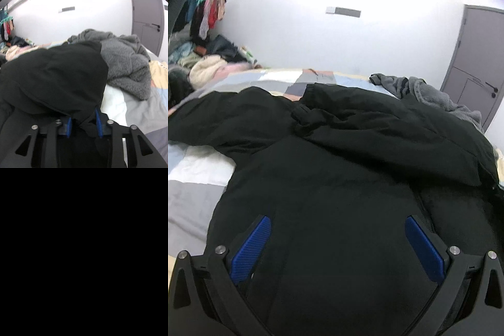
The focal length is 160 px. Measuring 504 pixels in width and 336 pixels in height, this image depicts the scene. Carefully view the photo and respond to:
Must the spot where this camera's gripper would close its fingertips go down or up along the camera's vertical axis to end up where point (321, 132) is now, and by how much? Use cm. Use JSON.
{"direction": "up", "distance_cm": 9.5}

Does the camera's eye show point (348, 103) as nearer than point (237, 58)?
Yes

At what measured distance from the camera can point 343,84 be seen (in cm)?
62.7

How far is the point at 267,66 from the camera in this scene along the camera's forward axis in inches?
54.77

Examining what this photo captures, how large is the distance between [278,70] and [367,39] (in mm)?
1165

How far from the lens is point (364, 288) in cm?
11.3

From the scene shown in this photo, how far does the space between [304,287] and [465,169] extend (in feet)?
0.881

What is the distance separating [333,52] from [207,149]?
1.618m

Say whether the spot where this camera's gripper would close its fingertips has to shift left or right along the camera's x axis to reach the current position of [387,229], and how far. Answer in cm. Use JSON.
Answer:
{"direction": "right", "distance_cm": 5.8}

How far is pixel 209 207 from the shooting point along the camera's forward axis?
0.583 feet

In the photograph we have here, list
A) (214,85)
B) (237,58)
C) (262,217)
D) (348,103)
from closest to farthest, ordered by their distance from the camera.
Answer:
(262,217) → (348,103) → (214,85) → (237,58)

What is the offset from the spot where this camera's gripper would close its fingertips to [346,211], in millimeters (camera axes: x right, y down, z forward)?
(11, 14, 48)

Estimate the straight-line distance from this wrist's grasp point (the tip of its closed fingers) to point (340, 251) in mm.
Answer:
47

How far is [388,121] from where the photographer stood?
0.673 ft

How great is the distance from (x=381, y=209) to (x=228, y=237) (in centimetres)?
18.3

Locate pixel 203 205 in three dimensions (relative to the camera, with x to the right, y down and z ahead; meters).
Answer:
(-0.206, 0.057, 0.177)

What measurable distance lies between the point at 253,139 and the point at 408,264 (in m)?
0.275

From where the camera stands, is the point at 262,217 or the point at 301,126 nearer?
the point at 262,217

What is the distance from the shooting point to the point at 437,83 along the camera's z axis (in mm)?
1523

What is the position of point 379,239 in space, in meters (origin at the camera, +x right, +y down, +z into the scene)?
(0.047, 0.077, 0.154)

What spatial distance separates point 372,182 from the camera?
217 millimetres

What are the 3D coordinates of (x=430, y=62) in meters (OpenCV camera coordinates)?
(1.125, -1.266, 1.341)

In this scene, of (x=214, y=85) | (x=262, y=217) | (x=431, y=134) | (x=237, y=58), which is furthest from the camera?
(x=237, y=58)

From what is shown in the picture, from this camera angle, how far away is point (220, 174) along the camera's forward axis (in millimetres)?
220

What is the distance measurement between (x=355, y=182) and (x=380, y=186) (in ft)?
0.116

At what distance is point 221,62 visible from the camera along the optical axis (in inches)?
38.15
